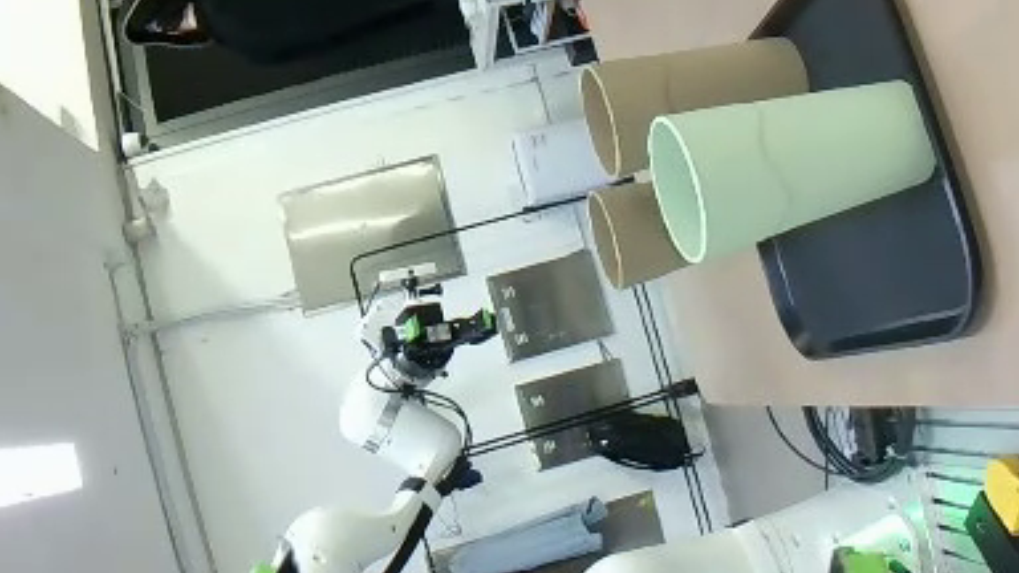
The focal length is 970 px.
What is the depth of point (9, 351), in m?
2.75
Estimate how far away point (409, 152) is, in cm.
448.0
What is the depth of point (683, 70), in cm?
66.7
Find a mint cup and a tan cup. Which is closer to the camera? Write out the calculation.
Mint cup: at (749, 171), depth ≈ 51.1 cm
Tan cup: at (632, 91), depth ≈ 65.4 cm
Compare the depths: 51.1 < 65.4
Closer: mint cup
